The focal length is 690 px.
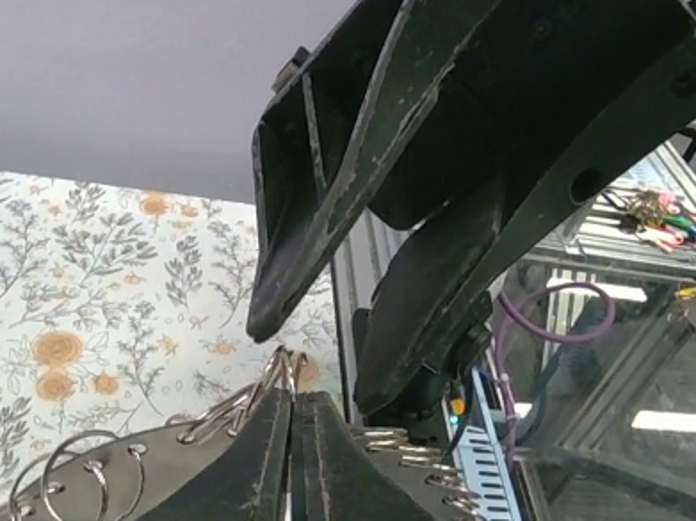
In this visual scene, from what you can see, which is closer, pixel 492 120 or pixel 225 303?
pixel 492 120

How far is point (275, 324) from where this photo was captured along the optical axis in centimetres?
15.9

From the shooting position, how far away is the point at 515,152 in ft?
0.628

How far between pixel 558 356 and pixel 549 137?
55.3 centimetres

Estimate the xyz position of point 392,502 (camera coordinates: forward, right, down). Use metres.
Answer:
(0.084, 0.005, 0.030)

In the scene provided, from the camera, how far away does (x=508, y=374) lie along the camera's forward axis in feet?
2.174

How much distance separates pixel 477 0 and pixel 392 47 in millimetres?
22

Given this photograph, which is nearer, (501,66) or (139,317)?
(501,66)

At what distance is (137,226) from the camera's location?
27.70 inches

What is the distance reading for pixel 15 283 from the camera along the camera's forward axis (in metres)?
0.601

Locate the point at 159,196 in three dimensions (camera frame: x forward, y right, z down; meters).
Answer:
(0.751, -0.206, -0.069)

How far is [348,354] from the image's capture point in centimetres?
62.5

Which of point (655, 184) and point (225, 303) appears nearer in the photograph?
point (225, 303)

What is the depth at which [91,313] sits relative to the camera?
1.953 ft

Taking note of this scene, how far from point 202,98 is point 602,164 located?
2.070 feet

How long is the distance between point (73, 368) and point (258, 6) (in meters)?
0.397

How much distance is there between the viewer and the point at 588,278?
823 millimetres

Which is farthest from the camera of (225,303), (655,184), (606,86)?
(655,184)

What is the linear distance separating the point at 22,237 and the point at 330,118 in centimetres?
55.2

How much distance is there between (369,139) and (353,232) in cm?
60.4

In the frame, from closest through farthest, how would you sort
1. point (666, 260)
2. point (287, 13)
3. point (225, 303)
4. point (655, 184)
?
1. point (225, 303)
2. point (287, 13)
3. point (666, 260)
4. point (655, 184)

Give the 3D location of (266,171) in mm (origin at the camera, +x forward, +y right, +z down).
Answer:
(198, -23, -25)

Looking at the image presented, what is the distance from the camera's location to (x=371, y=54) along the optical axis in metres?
0.194
